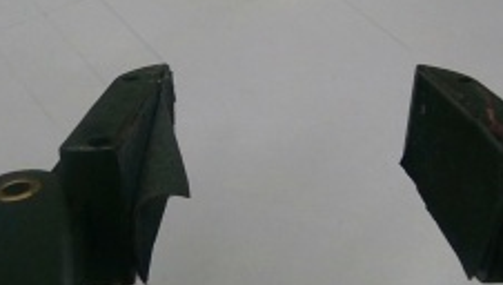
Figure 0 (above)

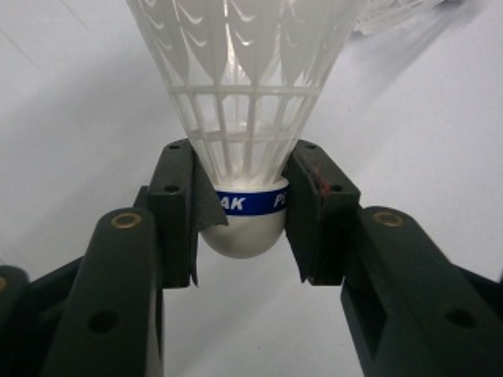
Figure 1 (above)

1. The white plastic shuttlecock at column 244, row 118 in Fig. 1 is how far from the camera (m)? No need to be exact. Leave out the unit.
0.08
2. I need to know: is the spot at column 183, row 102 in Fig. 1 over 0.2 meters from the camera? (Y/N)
N
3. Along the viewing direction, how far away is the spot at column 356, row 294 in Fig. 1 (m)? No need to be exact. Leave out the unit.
0.08
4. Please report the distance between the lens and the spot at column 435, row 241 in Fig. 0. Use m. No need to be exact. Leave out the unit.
0.21
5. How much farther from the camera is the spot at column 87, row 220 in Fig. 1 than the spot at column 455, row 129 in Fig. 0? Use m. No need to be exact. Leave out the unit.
0.05
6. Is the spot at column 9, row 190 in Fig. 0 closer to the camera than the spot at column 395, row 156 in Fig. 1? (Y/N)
Y
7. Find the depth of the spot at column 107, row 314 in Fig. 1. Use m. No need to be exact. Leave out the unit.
0.05
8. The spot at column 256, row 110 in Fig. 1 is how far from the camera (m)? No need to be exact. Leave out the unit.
0.08
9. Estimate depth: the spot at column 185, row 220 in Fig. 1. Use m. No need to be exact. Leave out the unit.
0.08
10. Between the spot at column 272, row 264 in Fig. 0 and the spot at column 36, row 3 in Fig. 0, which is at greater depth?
spot at column 36, row 3 in Fig. 0
